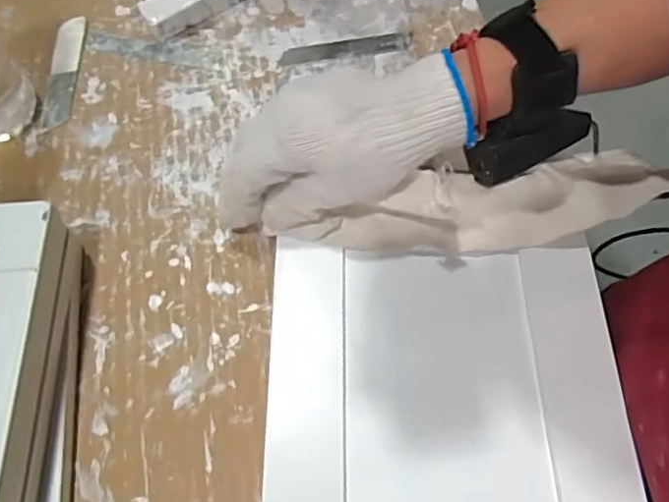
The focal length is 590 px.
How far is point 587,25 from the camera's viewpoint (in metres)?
0.28

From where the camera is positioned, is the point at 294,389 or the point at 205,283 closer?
the point at 294,389

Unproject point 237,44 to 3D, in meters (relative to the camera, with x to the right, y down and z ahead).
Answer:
(-0.070, -0.150, 0.431)

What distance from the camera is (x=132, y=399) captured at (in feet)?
1.03

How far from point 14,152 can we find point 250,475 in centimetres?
26.0

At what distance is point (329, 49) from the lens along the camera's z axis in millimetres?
428

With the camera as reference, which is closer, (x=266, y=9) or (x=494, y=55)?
(x=494, y=55)

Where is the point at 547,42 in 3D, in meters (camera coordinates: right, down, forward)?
(0.105, -0.103, 0.285)

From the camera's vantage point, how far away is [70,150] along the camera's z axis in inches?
15.36

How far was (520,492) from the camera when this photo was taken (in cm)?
28.1

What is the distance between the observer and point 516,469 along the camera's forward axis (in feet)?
0.94

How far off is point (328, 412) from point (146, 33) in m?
0.31

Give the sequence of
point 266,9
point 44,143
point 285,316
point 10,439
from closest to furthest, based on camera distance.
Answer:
point 10,439, point 285,316, point 44,143, point 266,9

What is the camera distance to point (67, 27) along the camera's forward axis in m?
0.44

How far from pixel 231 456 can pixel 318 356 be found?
0.216ft

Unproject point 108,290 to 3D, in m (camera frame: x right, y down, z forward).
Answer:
(-0.129, 0.022, 0.345)

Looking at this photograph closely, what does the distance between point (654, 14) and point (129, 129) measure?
316 mm

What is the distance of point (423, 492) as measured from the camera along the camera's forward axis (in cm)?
28.5

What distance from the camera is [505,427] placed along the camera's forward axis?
294mm

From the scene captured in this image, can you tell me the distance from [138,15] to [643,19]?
345 millimetres

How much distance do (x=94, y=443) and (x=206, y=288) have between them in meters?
0.10

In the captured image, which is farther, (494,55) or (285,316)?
(285,316)

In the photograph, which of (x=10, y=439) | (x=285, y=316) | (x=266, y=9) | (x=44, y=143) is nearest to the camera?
(x=10, y=439)
